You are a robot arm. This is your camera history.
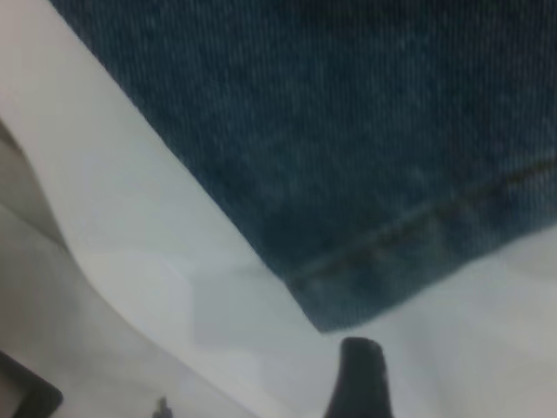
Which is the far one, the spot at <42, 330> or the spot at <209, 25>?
The spot at <42, 330>.
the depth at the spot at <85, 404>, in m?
0.463 meters.
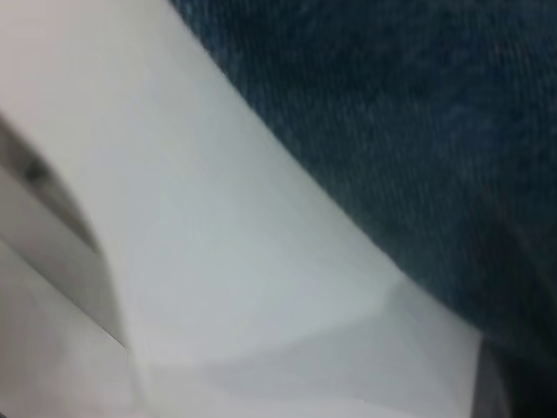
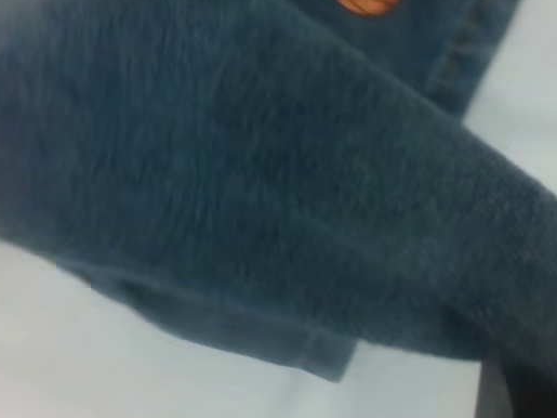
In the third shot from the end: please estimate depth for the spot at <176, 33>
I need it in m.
0.166 meters.
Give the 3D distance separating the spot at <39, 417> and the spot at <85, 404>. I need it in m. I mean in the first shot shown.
0.037 meters.
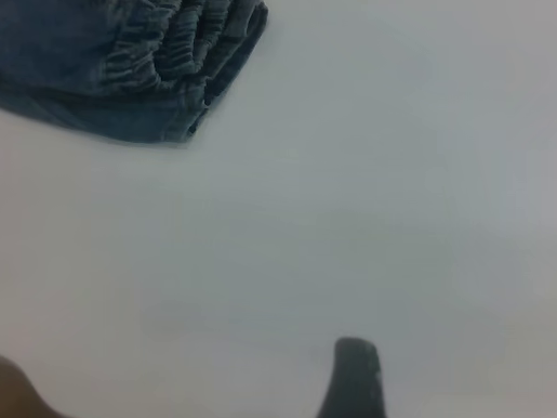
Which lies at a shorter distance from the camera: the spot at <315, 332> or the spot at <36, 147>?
The spot at <315, 332>.
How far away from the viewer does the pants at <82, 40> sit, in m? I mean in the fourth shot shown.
0.564 meters.
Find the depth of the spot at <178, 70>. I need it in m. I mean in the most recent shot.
0.558 meters.
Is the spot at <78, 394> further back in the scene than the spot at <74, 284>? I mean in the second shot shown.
Yes.
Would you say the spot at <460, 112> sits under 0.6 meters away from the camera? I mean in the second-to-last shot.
Yes.
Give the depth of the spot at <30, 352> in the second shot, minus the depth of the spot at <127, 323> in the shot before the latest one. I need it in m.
0.097 meters.
